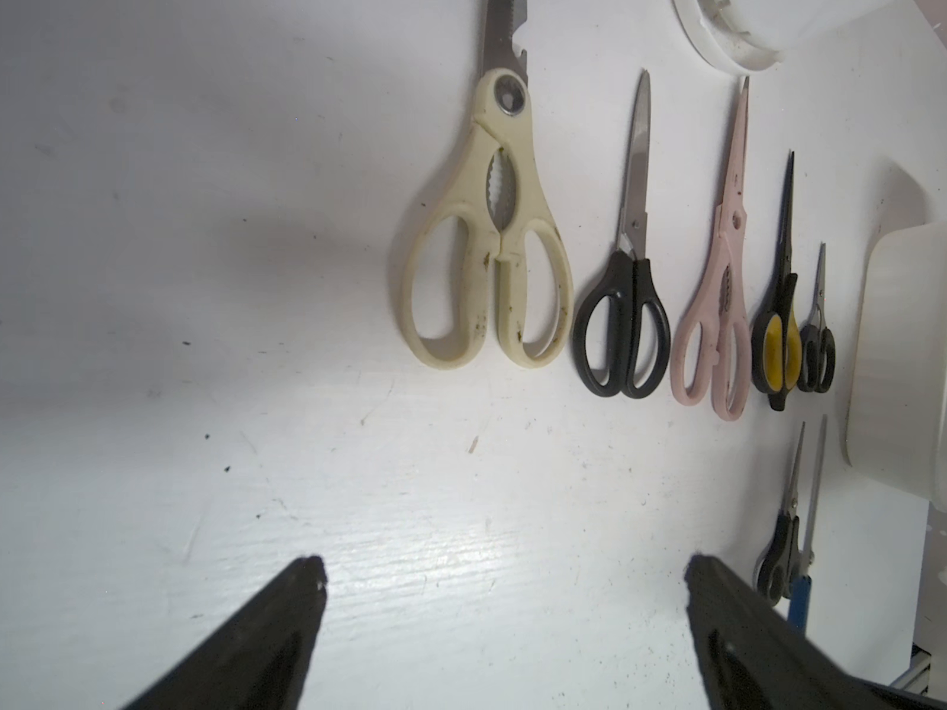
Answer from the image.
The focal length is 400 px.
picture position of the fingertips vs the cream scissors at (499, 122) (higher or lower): lower
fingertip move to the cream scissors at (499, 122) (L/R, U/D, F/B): left: 0 cm; up: 9 cm; forward: 13 cm
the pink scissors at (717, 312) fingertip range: 22 cm
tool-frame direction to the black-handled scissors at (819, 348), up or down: down
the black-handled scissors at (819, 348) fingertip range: 36 cm
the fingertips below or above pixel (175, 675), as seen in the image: above
